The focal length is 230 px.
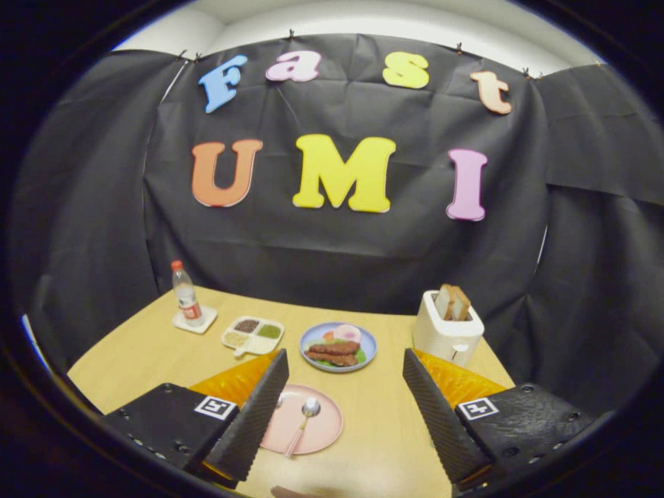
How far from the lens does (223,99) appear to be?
0.725 m

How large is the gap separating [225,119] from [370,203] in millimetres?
743

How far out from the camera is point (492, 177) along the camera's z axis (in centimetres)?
70.6

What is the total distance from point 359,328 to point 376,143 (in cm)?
71.4

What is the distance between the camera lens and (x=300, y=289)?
0.900m

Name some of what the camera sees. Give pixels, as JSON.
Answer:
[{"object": "round pink plate", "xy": [319, 436]}]

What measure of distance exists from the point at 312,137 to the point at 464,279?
87.5cm

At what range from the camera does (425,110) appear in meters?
0.689

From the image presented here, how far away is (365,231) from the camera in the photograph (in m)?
0.826

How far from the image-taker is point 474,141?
0.689 m

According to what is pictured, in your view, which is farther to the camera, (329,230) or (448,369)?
(329,230)

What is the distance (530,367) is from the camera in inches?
23.56

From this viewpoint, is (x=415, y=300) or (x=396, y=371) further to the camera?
(x=415, y=300)

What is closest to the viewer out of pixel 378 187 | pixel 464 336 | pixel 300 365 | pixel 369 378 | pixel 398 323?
pixel 464 336

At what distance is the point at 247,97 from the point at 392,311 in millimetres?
1207

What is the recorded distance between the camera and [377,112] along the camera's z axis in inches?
27.96

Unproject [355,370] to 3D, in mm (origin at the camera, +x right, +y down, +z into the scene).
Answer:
(49, 342, 498)

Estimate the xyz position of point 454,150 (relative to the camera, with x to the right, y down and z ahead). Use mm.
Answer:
(452, -434, 713)
